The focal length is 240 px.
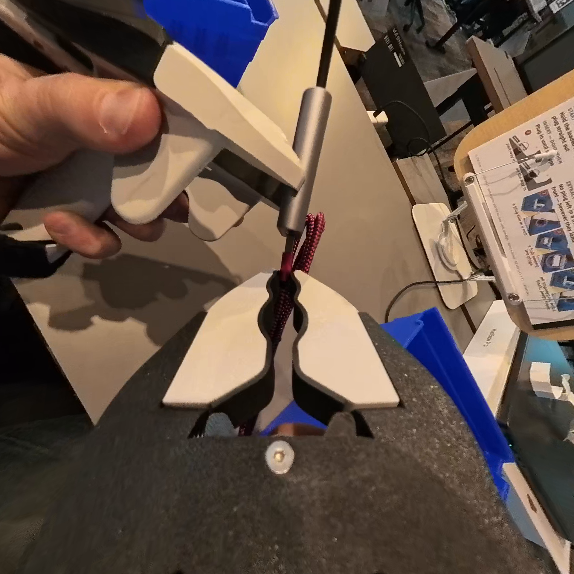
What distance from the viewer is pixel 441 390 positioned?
6.7 centimetres

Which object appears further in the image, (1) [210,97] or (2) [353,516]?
(1) [210,97]

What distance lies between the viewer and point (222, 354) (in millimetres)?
77

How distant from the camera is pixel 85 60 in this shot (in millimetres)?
88

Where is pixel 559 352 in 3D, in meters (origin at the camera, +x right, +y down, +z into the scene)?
(0.553, 0.132, 0.488)

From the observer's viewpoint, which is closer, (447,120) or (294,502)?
(294,502)

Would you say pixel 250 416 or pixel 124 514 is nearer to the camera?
pixel 124 514

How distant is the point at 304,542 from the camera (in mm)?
40

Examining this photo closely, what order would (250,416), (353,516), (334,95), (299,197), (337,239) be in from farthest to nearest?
(334,95)
(337,239)
(299,197)
(250,416)
(353,516)

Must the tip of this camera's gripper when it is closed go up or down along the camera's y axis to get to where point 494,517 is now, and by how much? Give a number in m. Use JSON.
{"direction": "down", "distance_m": 0.051}

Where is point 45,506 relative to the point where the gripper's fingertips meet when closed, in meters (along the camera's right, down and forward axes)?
(-0.256, 0.243, 0.113)

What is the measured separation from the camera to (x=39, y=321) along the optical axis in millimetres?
181

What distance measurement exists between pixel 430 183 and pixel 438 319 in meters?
0.436

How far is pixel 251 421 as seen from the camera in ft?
0.524

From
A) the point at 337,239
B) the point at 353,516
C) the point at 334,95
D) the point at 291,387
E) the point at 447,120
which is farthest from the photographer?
the point at 447,120

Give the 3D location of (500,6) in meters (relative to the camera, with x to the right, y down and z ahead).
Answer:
(2.971, -3.908, 3.355)

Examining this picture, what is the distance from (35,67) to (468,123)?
2769mm

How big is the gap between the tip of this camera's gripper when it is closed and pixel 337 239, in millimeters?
242

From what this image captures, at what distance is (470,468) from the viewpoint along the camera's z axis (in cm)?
5.2

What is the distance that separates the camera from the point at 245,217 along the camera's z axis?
29.2 centimetres

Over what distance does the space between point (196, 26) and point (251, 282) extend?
0.874 feet

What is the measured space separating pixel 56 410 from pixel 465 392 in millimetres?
544

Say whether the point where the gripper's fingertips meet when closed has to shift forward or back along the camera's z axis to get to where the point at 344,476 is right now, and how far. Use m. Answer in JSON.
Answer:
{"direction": "back", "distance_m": 0.097}

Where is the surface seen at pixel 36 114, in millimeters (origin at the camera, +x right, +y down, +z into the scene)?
(-84, -58, 81)

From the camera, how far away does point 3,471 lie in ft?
0.862

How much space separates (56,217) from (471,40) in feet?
6.176

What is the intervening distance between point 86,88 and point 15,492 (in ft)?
1.315
